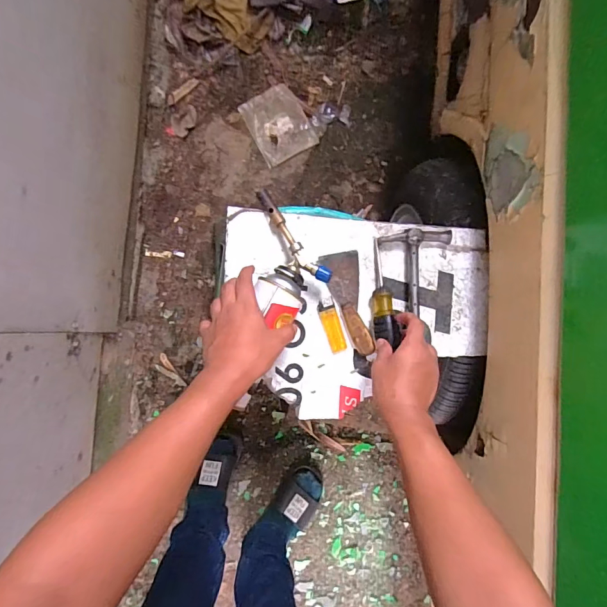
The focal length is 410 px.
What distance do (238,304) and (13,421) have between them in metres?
0.332

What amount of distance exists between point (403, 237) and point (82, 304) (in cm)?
52.0

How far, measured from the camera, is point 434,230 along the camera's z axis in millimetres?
592

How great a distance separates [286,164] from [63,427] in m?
0.733

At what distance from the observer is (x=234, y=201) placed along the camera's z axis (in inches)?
40.91

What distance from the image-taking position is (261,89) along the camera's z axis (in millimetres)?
1021

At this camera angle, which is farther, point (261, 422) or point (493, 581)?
point (261, 422)

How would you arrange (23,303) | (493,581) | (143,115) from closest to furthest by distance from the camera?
(493,581) → (23,303) → (143,115)

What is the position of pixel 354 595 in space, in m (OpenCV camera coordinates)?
(0.136, 0.774, 1.041)

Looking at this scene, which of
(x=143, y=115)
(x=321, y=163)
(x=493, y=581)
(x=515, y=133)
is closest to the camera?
(x=493, y=581)

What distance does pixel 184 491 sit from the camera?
35.8cm

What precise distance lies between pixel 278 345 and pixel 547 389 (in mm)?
300

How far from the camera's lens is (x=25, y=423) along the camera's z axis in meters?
0.563

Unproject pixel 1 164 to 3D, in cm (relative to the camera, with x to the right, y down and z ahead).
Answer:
(-33.1, -15.2, 49.1)

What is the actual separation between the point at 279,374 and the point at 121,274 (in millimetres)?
457

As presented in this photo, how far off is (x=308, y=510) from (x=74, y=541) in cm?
84.5

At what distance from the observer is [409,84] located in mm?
1090

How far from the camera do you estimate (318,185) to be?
3.483 feet

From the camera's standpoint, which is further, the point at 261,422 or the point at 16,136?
the point at 261,422

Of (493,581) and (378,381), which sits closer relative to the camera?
(493,581)

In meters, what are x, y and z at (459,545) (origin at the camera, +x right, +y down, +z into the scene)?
(0.133, 0.205, 0.330)

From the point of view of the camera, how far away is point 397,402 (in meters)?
0.453

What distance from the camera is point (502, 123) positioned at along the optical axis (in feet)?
1.665
